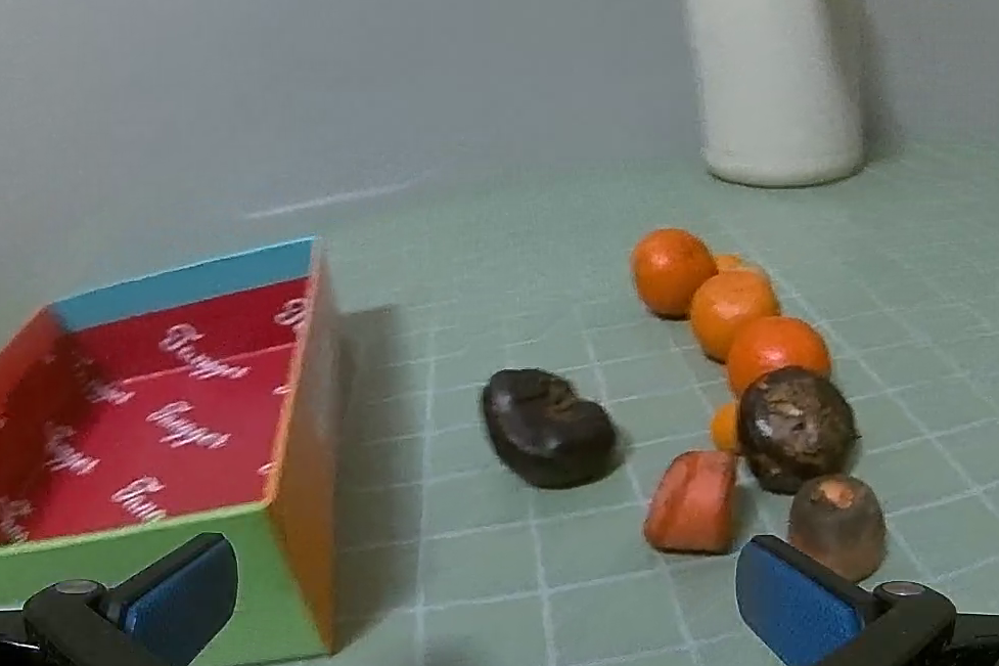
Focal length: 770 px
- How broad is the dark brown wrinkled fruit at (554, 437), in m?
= 0.055
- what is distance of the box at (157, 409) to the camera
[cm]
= 37.9
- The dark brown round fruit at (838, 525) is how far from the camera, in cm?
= 19.8
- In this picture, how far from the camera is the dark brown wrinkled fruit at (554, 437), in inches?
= 10.5
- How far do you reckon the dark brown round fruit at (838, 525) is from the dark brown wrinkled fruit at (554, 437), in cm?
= 10.5
